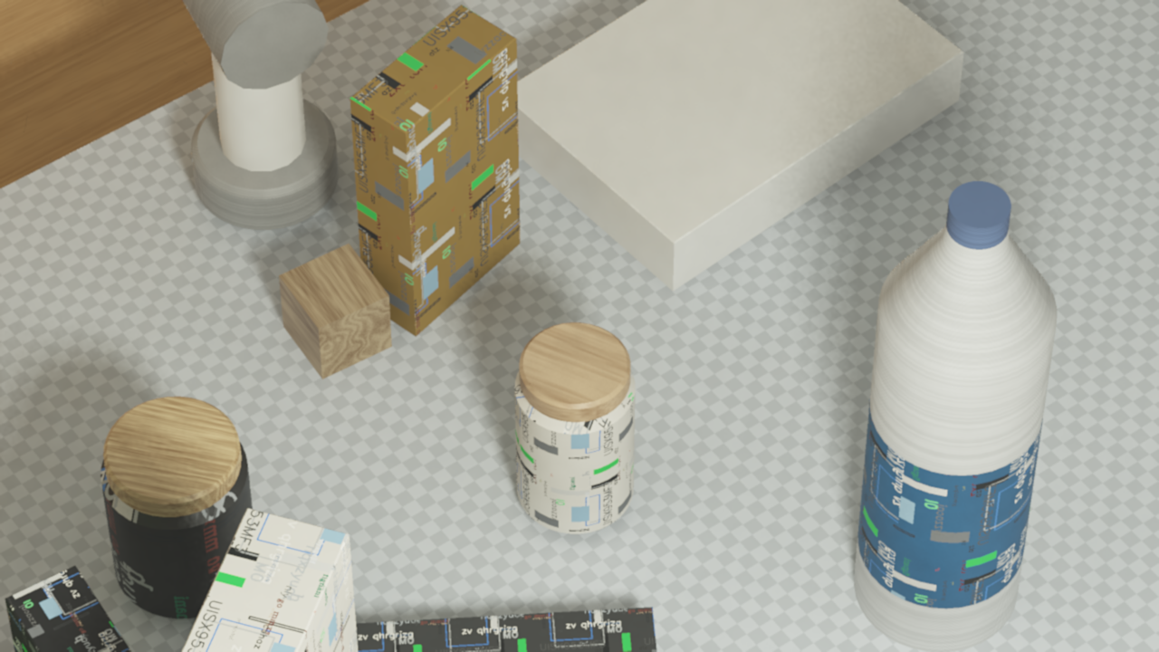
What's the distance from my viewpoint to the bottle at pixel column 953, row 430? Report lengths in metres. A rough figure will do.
2.0 meters
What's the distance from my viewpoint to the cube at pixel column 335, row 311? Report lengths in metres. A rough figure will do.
2.2 meters
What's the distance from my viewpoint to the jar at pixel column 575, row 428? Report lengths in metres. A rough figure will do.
2.1 meters
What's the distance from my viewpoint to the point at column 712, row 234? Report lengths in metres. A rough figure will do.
2.3 meters
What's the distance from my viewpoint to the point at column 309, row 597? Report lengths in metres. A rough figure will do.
1.9 meters
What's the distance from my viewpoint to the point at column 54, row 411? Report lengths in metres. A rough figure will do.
2.2 meters
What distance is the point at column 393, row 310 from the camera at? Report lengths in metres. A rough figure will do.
2.3 meters
